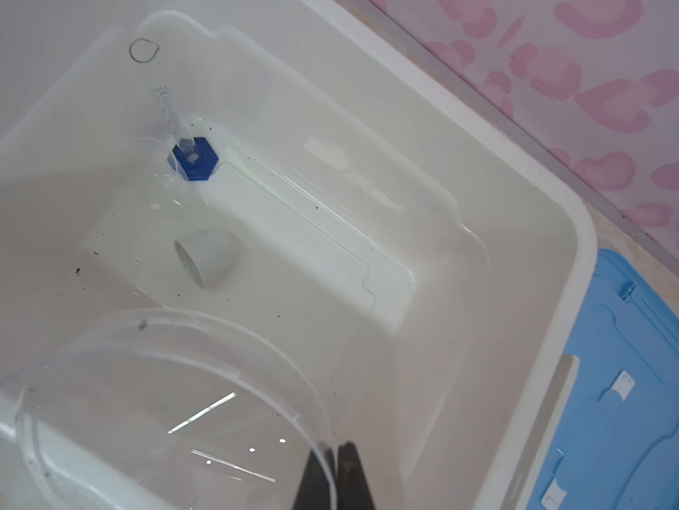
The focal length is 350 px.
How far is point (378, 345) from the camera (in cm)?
33.4
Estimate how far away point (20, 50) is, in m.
0.18
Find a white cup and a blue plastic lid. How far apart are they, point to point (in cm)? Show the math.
White cup: at (206, 249), depth: about 31.3 cm
Blue plastic lid: at (648, 423), depth: about 37.5 cm
Offset in the image plane: about 48.9 cm
Depth offset = 37.5 - 31.3 = 6.2 cm
Distance = sqrt(offset in the image plane^2 + depth offset^2) = sqrt(48.9^2 + 6.2^2) = 49.3 cm
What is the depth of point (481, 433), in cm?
17.8
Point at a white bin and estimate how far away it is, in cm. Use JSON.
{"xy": [413, 268], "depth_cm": 34.4}
